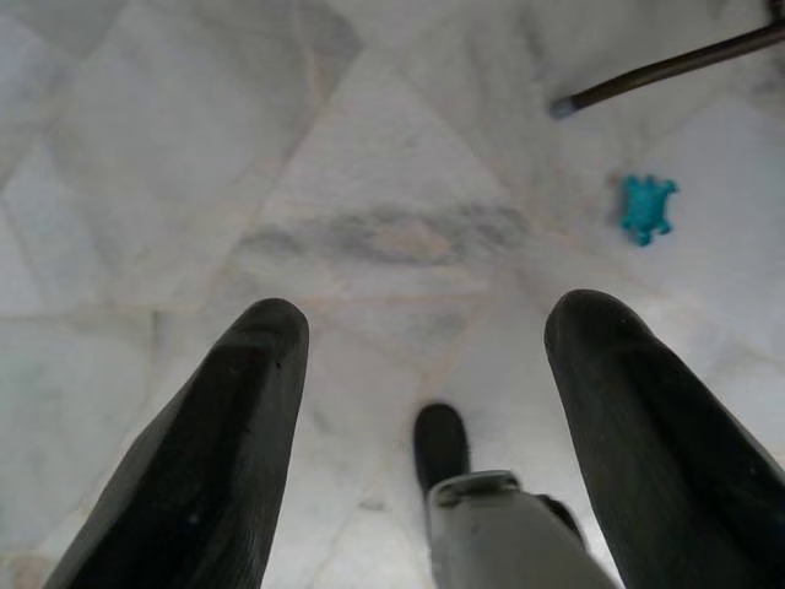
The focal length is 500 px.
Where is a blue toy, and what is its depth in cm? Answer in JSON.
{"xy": [647, 195], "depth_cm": 63.2}
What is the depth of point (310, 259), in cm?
66.1
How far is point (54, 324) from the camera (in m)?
0.669
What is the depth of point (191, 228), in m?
0.671
